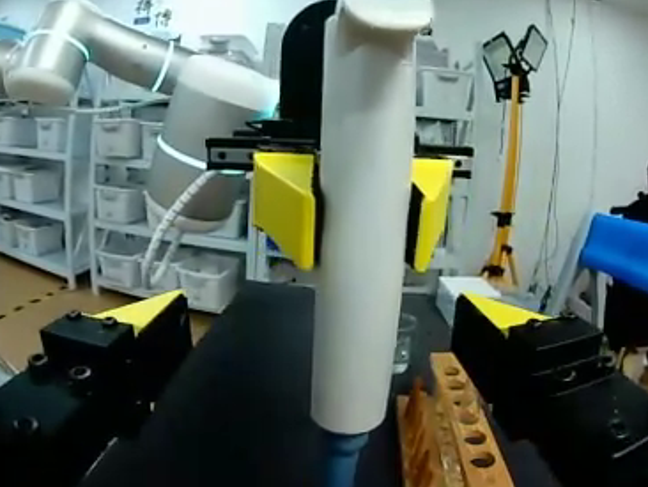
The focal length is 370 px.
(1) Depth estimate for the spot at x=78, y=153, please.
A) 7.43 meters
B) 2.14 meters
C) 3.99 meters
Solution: B
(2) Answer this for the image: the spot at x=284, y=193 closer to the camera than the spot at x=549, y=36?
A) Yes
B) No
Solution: A
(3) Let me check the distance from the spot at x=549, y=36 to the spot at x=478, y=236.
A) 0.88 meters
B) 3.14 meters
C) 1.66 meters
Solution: C
